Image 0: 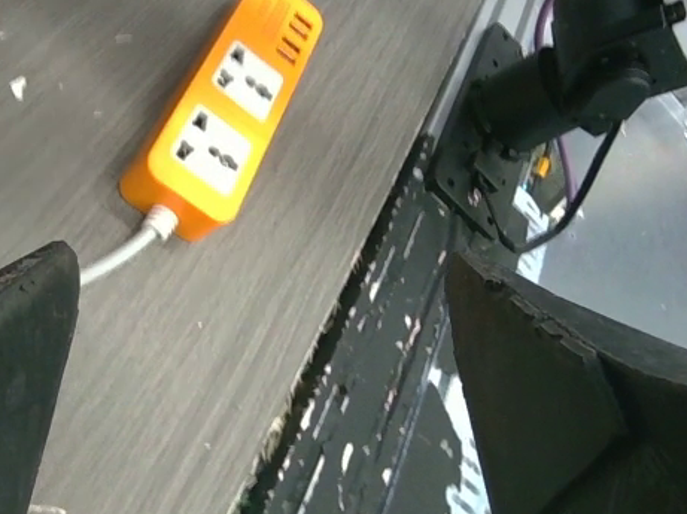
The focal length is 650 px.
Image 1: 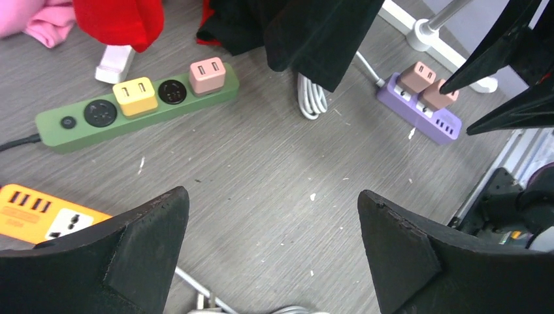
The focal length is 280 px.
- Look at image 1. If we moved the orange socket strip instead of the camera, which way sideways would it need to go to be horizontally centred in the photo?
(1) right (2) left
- (1)
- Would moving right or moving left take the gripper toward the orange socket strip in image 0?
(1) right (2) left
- (2)
